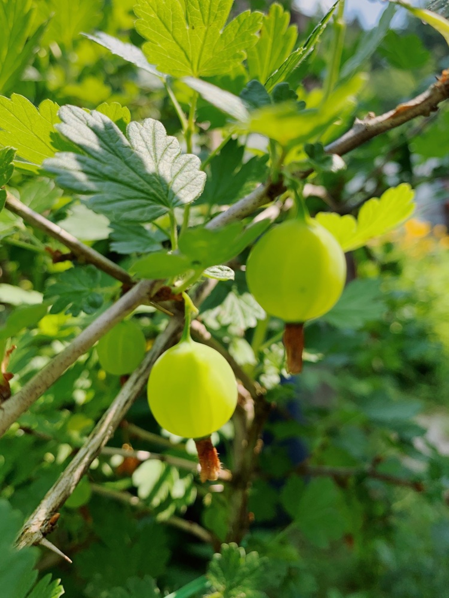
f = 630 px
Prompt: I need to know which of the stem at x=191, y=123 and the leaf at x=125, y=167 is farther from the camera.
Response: stem

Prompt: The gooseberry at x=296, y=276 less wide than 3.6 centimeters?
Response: yes

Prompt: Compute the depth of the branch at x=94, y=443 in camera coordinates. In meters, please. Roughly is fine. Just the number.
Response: 0.11

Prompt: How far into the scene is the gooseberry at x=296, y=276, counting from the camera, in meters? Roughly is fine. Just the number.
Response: 0.10

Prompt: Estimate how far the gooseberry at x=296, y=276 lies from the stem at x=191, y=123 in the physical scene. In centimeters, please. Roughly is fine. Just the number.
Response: 5

